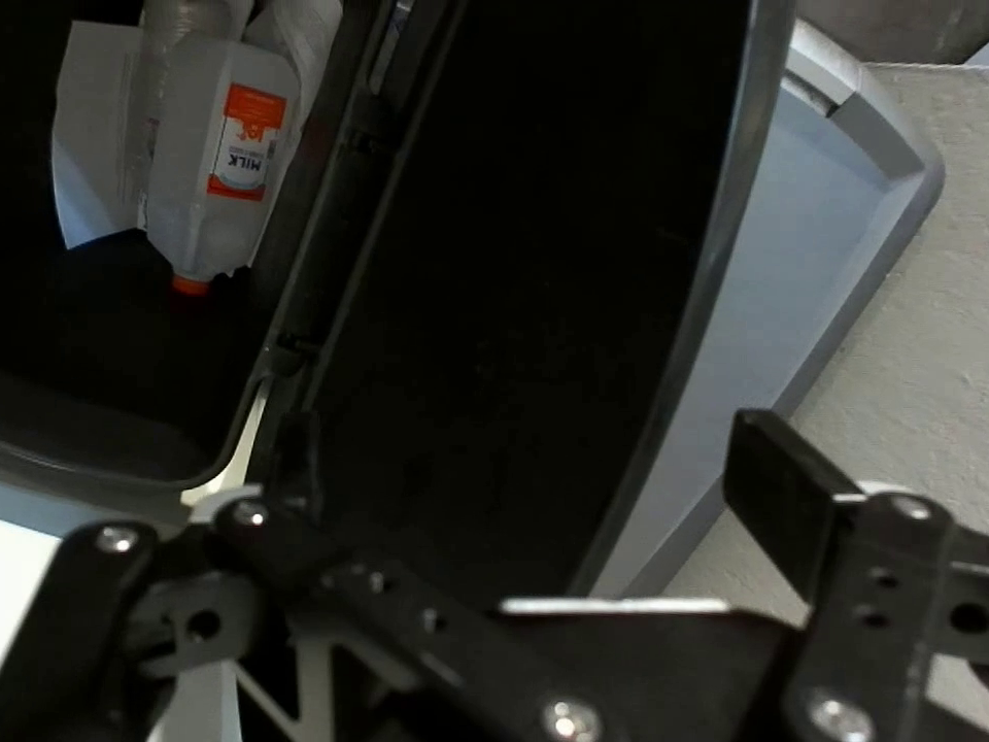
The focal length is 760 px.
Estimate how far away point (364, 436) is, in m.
0.406
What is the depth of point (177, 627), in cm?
11.1
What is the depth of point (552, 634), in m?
0.092
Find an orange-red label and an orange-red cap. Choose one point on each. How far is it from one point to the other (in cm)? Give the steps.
Orange-red label: pixel (253, 109), depth ≈ 70.3 cm
Orange-red cap: pixel (190, 287), depth ≈ 77.9 cm
Gap in the image plane ≈ 17.5 cm
Depth gap = 77.9 - 70.3 = 7.6 cm
Total distance = √(gap in the image plane² + depth gap²) = √(17.5² + 7.6²) = 19.1 cm
